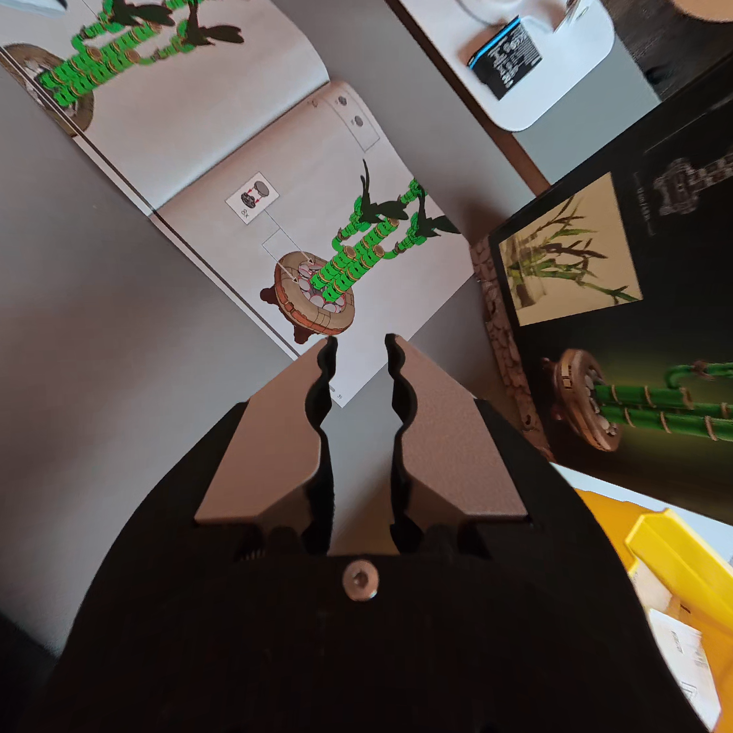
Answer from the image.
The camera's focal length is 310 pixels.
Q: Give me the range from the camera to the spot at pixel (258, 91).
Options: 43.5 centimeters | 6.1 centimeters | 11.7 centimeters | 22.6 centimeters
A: 22.6 centimeters
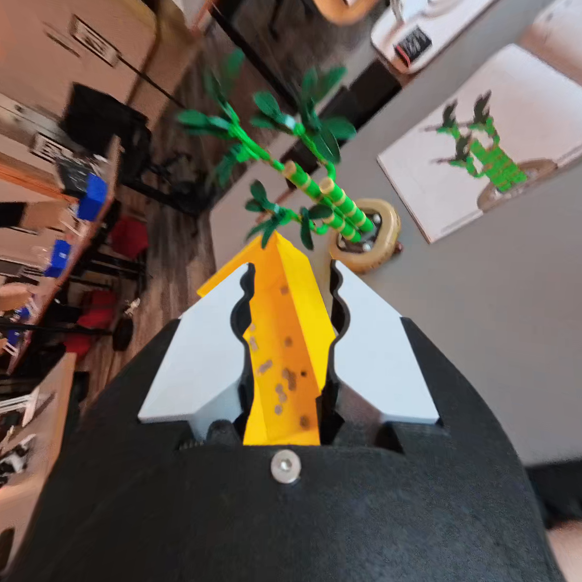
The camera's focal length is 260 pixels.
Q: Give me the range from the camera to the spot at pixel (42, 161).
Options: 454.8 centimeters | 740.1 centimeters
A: 454.8 centimeters
